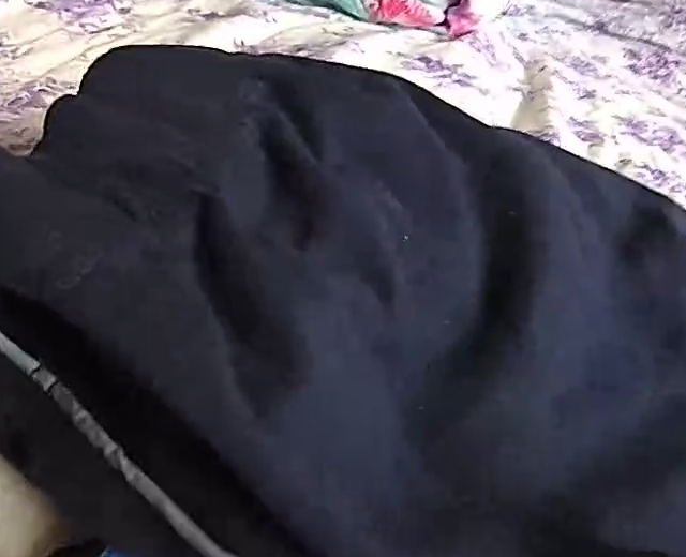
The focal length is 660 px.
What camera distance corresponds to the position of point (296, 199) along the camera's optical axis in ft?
0.472

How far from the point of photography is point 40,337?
10.5 cm

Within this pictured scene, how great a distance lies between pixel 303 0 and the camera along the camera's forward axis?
488 mm

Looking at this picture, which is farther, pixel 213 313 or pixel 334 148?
pixel 334 148

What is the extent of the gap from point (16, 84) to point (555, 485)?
0.905 ft

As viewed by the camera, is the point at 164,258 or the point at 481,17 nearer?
the point at 164,258

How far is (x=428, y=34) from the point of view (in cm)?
44.6

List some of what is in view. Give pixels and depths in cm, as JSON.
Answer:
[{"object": "pants", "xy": [463, 370], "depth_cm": 14.4}]

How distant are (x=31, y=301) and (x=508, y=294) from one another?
4.44 inches

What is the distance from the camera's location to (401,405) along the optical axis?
0.130 m

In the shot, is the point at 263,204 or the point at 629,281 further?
the point at 629,281

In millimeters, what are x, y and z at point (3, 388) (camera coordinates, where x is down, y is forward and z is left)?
(19, 106, 61)

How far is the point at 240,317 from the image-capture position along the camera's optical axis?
0.110 m

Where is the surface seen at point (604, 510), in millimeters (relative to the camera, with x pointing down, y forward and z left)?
(49, 124, -53)

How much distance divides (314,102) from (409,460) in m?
0.091

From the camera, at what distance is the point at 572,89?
0.466m

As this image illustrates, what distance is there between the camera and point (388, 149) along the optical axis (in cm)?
16.4
